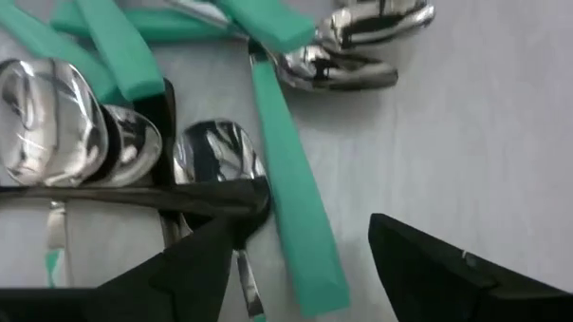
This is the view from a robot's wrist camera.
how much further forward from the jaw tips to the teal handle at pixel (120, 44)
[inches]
approx. 2.1 inches
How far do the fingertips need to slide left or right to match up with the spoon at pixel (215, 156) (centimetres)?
3.3 centimetres to the left
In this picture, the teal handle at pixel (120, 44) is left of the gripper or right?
left
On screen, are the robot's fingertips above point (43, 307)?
yes
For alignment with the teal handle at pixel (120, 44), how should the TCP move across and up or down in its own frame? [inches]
3.1 inches to the left and 2.4 inches up
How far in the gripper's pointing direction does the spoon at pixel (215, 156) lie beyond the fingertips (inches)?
approx. 0.9 inches
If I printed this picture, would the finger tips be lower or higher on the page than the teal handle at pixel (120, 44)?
lower
